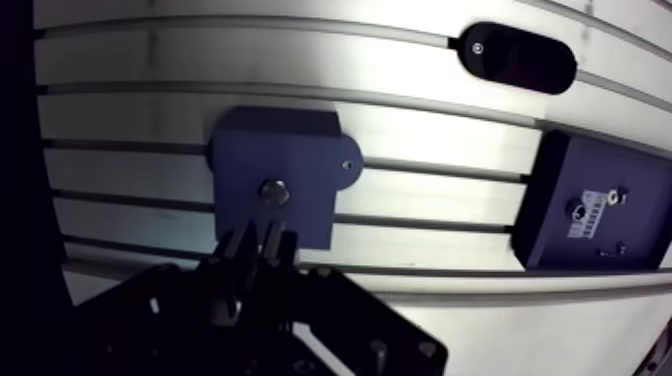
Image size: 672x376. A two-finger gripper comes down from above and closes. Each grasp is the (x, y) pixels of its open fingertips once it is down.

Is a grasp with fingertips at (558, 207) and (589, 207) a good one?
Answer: Yes

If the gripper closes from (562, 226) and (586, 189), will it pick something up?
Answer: Yes

